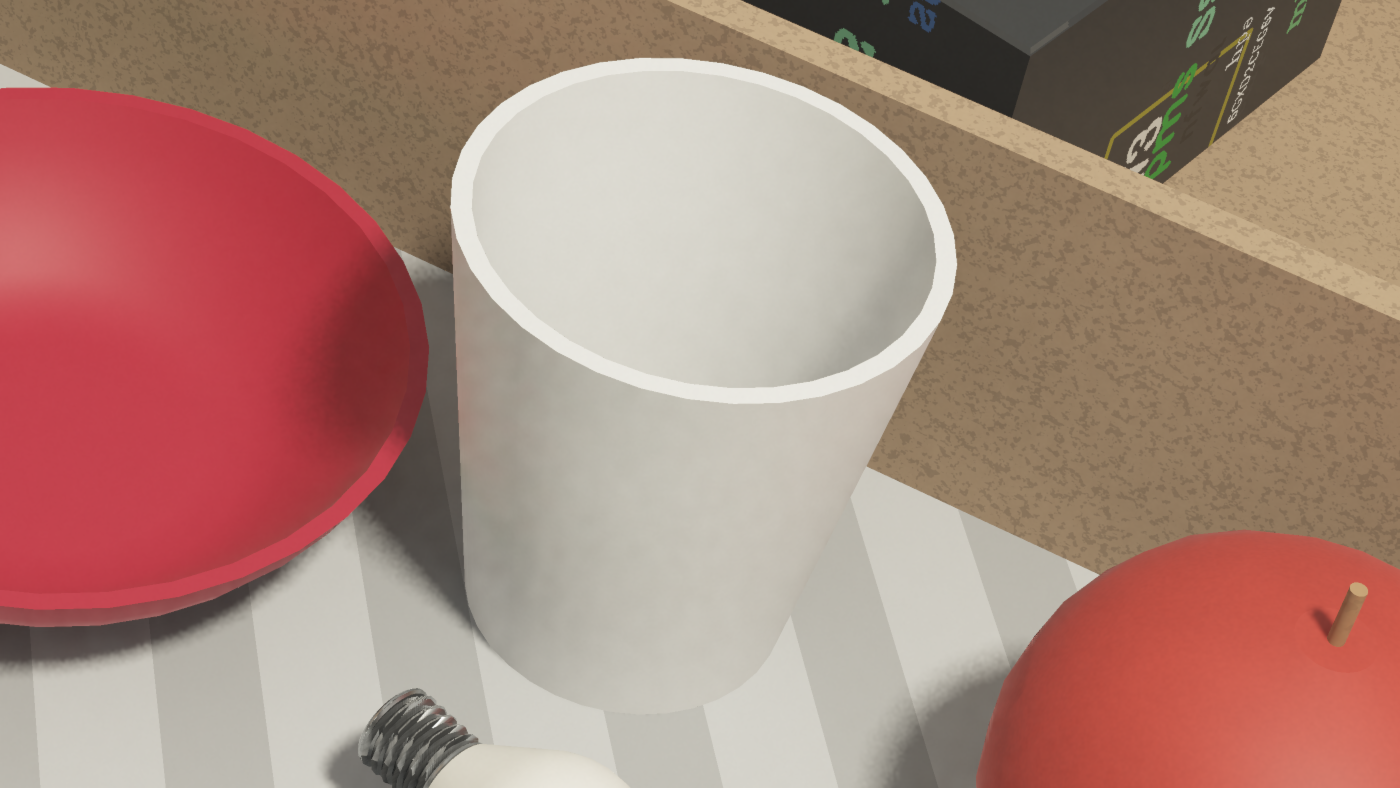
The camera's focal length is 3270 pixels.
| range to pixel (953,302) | 524 mm |
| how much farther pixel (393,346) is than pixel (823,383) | 69 mm |
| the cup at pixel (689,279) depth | 516 mm |
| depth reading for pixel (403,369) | 512 mm |
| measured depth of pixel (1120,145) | 583 mm |
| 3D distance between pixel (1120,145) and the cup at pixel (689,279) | 105 mm |
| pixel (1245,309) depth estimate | 499 mm |
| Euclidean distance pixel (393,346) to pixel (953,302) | 90 mm |
